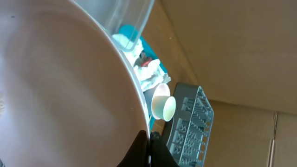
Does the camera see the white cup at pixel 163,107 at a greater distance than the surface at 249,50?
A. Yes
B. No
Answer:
B
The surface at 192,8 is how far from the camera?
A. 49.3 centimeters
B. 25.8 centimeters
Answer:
A
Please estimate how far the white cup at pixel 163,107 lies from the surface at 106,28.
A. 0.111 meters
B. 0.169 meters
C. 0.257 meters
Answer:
C
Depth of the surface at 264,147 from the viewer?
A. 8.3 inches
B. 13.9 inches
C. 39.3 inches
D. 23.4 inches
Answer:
C
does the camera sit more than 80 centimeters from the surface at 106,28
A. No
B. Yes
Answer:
A
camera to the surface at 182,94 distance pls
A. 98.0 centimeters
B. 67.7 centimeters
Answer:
B
